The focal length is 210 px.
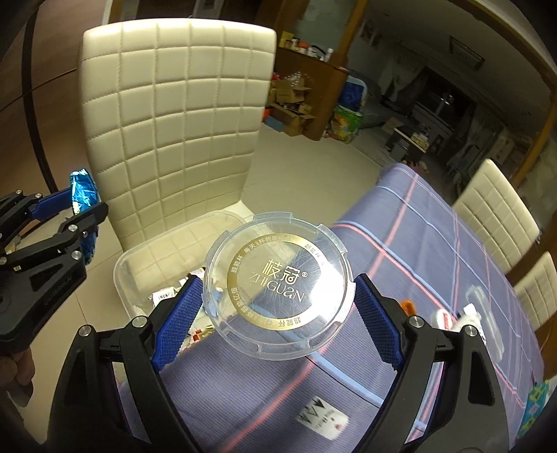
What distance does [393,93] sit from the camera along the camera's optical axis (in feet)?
14.22

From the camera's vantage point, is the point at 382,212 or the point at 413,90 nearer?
the point at 382,212

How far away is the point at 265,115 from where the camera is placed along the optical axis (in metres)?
2.11

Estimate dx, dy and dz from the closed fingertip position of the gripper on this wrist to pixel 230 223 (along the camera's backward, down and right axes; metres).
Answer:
(-0.304, -0.037, -0.099)

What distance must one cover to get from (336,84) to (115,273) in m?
2.24

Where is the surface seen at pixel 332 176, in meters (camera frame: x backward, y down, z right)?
(-1.851, -0.424, 0.492)

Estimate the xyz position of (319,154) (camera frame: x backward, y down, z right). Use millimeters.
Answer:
(-2055, -695, 415)

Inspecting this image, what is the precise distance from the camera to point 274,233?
12.5 cm

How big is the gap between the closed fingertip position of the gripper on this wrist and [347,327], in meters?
0.10

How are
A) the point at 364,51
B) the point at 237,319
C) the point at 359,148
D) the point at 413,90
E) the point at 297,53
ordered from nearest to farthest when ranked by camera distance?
the point at 237,319
the point at 297,53
the point at 359,148
the point at 364,51
the point at 413,90

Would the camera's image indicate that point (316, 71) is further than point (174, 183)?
Yes

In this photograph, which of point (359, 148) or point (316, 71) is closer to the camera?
point (316, 71)

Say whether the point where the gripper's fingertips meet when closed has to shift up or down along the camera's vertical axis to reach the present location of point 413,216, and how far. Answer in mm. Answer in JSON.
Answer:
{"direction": "up", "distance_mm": 48}

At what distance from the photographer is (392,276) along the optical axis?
228mm

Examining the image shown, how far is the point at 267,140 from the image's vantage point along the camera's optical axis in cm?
193.9

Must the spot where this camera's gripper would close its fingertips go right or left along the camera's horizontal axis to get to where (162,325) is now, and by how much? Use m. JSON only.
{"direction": "left", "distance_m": 0.046}

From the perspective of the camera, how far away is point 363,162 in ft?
7.55

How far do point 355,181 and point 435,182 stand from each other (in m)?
2.18

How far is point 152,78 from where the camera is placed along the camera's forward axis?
0.789 ft

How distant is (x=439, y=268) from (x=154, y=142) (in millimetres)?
535

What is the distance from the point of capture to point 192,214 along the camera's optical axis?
548mm

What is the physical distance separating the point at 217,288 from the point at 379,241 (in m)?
0.23

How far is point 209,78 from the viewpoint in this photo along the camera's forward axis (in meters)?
0.32

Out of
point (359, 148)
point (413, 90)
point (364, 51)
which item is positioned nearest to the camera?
point (359, 148)

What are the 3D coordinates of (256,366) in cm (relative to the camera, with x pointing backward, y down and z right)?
(-13.2, 10.6, -1.6)

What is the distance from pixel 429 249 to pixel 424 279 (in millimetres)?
76

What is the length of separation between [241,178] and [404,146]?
3.01 meters
